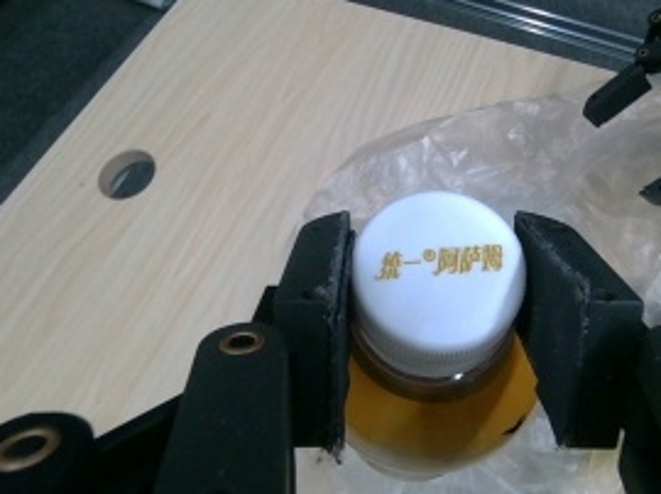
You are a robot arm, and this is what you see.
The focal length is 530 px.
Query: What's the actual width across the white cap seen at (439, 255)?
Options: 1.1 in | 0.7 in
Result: 1.1 in
